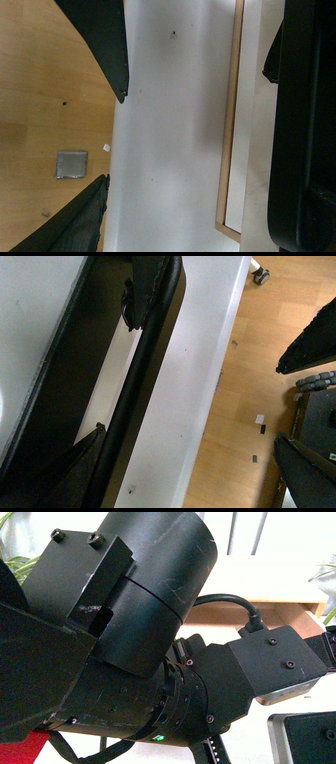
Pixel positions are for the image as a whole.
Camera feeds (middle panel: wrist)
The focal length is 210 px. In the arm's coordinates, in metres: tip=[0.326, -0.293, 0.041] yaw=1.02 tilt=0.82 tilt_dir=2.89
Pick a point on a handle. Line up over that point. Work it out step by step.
Handle: at (137, 379)
Where the gripper would land: (227, 438)
Error right in the image ≈ -0.013 m
Error up in the image ≈ 0.017 m
Image right, in the arm's axes = (cos(yaw), sin(yaw)) = (cos(1.02), sin(1.02)) = (0.523, 0.852)
Image up, in the arm's axes = (-sin(yaw), cos(yaw)) = (-0.852, 0.523)
Move = error right × image right + error up × image up = -0.013 × (0.523, 0.852) + 0.017 × (-0.852, 0.523) = (-0.021, -0.002) m
Target = tip + move = (0.326, -0.293) + (-0.021, -0.002) = (0.305, -0.295) m
Distance to move = √((-0.021)² + (-0.002)²) = 0.021 m
Lined up before the move (within 0.02 m)? 0.021 ≥ 0.02, so no
